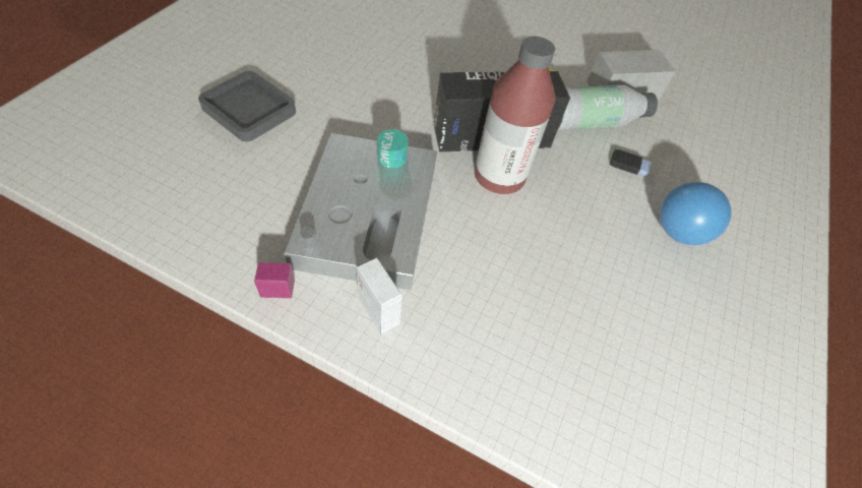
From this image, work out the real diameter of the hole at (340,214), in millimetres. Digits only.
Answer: 23
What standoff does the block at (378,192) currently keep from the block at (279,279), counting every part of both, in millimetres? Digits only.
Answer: 11
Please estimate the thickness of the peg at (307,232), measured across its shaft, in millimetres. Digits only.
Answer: 13
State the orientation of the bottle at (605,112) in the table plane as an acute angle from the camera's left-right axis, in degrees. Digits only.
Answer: 10
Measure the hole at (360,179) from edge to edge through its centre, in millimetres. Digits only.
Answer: 14
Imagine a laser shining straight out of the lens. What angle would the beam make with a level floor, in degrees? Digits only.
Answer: 55
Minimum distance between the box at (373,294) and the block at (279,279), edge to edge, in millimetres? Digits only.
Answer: 61
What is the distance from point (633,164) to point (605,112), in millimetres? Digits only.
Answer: 72
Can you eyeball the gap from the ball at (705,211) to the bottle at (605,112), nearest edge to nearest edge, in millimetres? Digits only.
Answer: 123
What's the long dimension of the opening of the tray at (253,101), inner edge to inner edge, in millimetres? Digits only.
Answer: 77
